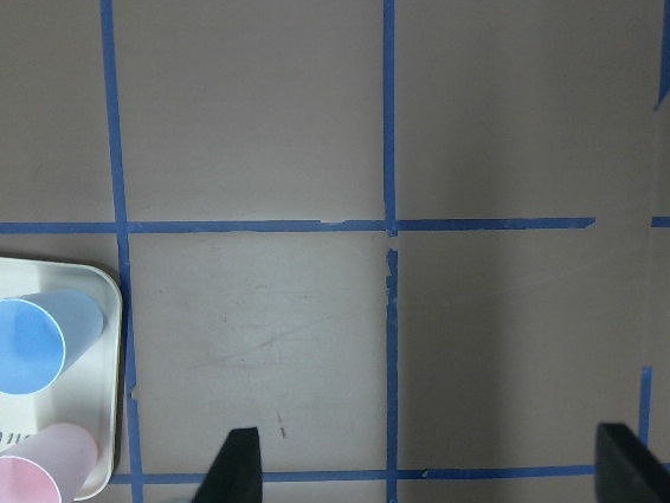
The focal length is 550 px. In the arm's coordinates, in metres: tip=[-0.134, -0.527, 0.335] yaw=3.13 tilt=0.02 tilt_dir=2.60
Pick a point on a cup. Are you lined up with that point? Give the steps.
Cup: at (43, 356)
Where the gripper would land: (388, 259)
Offset right in the image ≈ -0.299 m
Offset up in the image ≈ -0.076 m
Image right, in the arm's axes = (cos(yaw), sin(yaw)) = (cos(3.13), sin(3.13)) = (-1.000, 0.012)
Image up, in the arm's axes = (-sin(yaw), cos(yaw)) = (-0.012, -1.000)
Move = offset right * image right + offset up * image up = -0.299 * (-1.000, 0.012) + (-0.076) * (-0.012, -1.000) = (0.300, 0.072) m
Target = tip + move = (-0.134, -0.527) + (0.300, 0.072) = (0.166, -0.455) m
Length of the move = sqrt(0.300^2 + 0.072^2) = 0.309 m
Lined up (within 0.02 m)? 0.309 >= 0.02, so no
